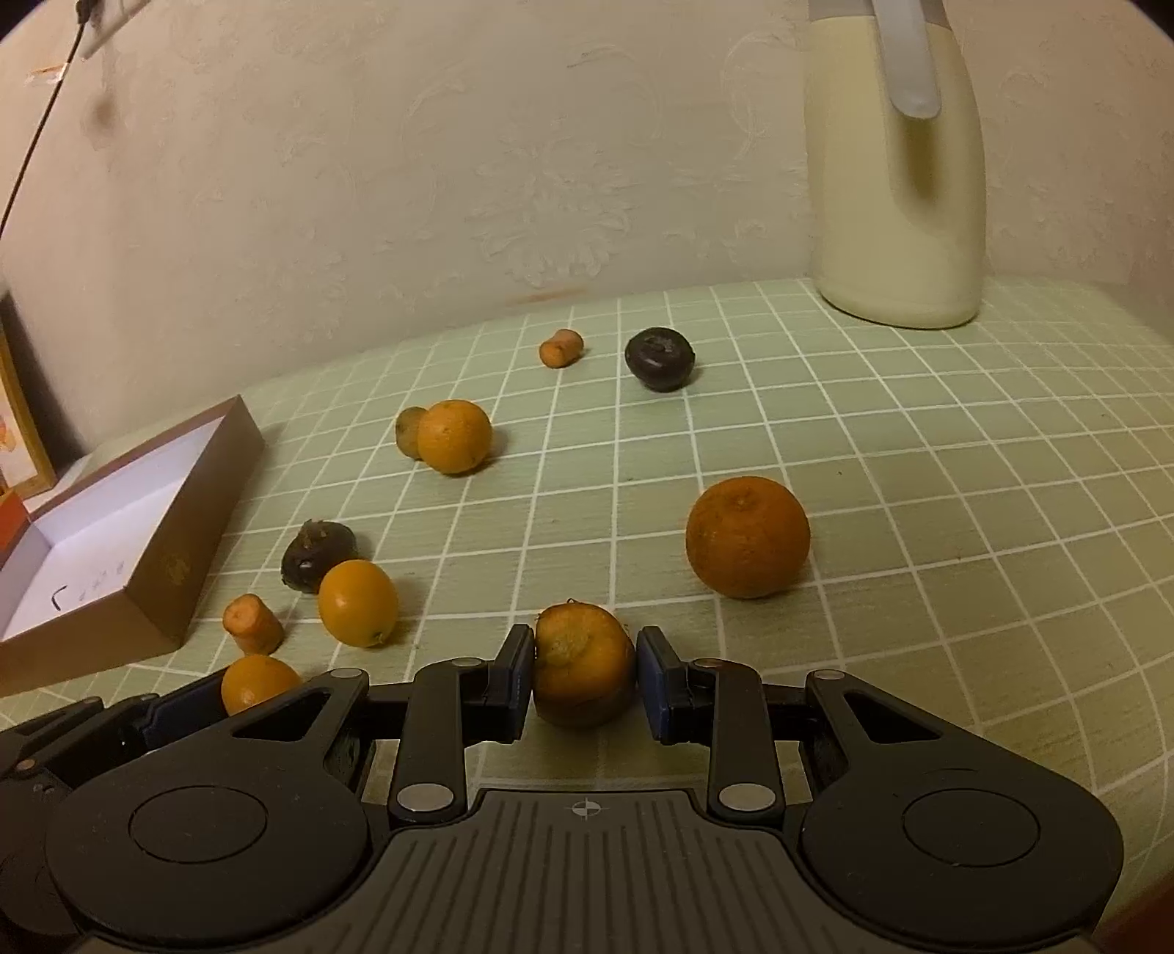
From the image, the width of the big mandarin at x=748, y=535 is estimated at 43 mm.
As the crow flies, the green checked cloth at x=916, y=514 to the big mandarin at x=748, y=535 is 90 mm.
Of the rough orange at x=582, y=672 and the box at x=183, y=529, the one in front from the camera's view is the rough orange.
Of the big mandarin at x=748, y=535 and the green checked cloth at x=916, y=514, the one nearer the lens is the big mandarin.
